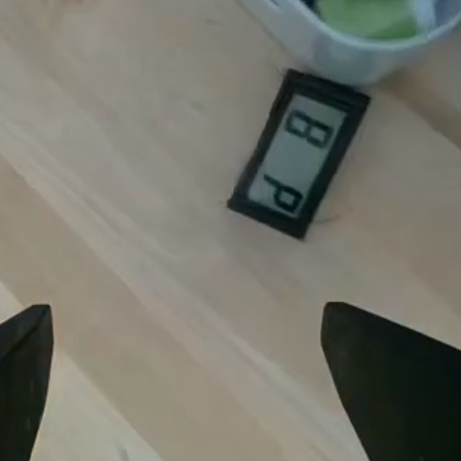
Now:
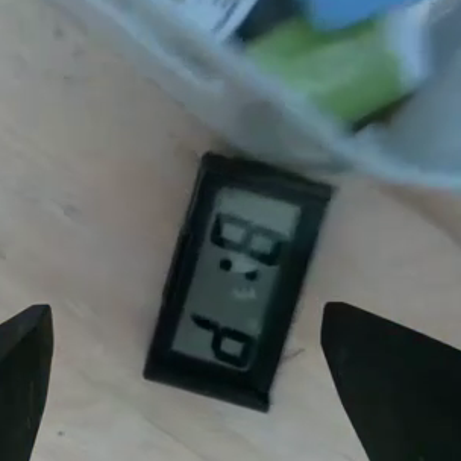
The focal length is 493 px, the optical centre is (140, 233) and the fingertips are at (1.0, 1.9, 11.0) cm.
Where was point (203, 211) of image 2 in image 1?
[282, 108]
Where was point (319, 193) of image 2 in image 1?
[360, 104]
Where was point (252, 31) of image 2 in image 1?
out of view
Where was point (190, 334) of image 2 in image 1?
[261, 186]
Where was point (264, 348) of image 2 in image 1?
[307, 202]
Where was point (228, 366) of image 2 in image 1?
[283, 211]
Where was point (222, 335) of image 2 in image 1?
[281, 190]
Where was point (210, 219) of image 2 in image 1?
[285, 113]
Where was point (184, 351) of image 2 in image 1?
[255, 197]
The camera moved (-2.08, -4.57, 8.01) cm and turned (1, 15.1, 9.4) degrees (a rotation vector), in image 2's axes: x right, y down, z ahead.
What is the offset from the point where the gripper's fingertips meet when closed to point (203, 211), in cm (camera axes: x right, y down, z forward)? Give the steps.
Same point in image 1: (282, 108)
Lens distortion: small
Without the rotation = (282, 108) rotated by (-1, -15.1, -9.4) degrees = (128, 111)
Shift in y = 111 - 211 = -100 px
Pixels from centre = 111 - 233 = -122 px
Depth = (focal length × move down - pixels from centre × move ahead) / shift = (493 × (-4.57) - (-122) × 8.01) / (-100) = (-2253.01 - (-977.22)) / (-100) = -1275.79 / (-100) = 12.8 cm
Right of the camera = (x - centre x) × depth / focal length = (203 - 140) × 12.8 / 493 = 1.6 cm
Down from the camera = (y - centre y) × depth / focal length = (211 - 233) × 12.8 / 493 = -0.6 cm
From the fingertips = (right, down, depth) - fingertips = (1.6, -0.6, 12.8) - (1.0, 1.9, 11.0) = (0.6, -2.5, 1.8) cm
Is that point where the fingertips would close? no
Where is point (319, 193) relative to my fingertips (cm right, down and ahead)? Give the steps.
Same point in image 1: (360, 104)
Lens distortion: small
Without the rotation = (360, 104) rotated by (-1, -15.1, -9.4) degrees = (197, 100)
Shift in x = 197 - 319 = -122 px
Pixels from centre = 197 - 140 = 57 px
Depth = (focal length × move right - pixels from centre × move ahead) / shift = (493 × (-2.08) - 57 × 8.01) / (-122) = (-1025.44 - 456.57) / (-122) = -1482.01 / (-122) = 12.1 cm
Right of the camera = (x - centre x) × depth / focal length = (319 - 140) × 12.1 / 493 = 4.4 cm
Down from the camera = (y - centre y) × depth / focal length = (193 - 233) × 12.1 / 493 = -1.0 cm
From the fingertips = (right, down, depth) - fingertips = (4.4, -1.0, 12.1) - (1.0, 1.9, 11.0) = (3.4, -2.9, 1.1) cm
Is that point where the fingertips would close? no
